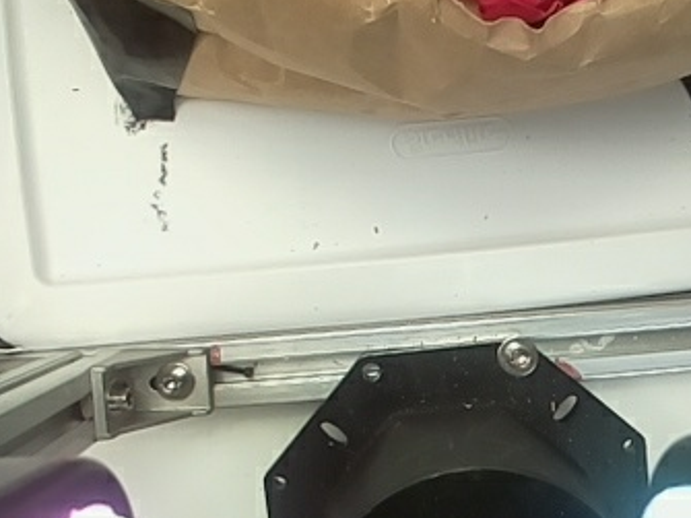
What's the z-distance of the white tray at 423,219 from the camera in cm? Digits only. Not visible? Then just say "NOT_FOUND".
27.7
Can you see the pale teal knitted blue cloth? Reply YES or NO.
NO
